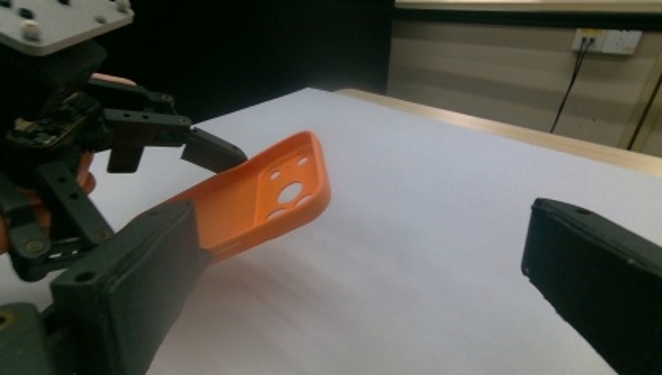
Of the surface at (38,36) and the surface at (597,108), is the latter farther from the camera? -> Yes
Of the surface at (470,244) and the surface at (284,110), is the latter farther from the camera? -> Yes
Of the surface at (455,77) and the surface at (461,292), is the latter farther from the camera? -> No
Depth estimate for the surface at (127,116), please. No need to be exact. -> Its depth is about 196 mm.
